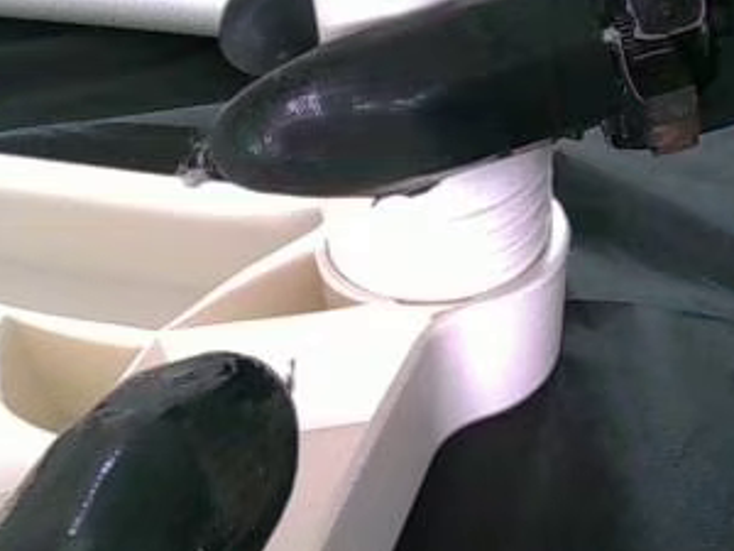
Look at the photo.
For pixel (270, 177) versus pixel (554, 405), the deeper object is pixel (554, 405).
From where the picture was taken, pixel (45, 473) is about 7.5 centimeters away.
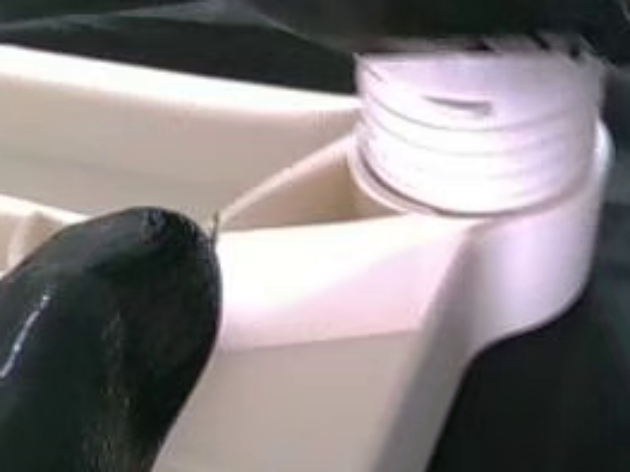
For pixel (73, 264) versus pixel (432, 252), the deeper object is pixel (432, 252).
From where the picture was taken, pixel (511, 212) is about 21.3 centimeters away.
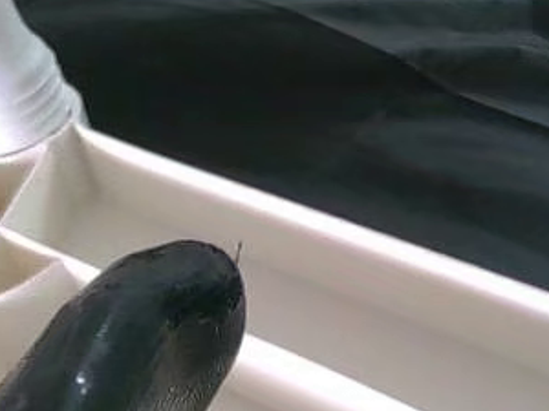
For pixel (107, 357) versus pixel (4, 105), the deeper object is pixel (4, 105).
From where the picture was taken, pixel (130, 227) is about 27.6 centimeters away.
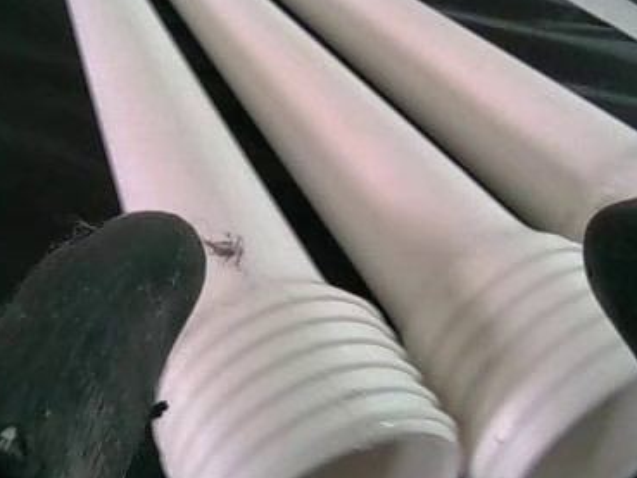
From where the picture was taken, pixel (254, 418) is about 12.4 centimeters away.
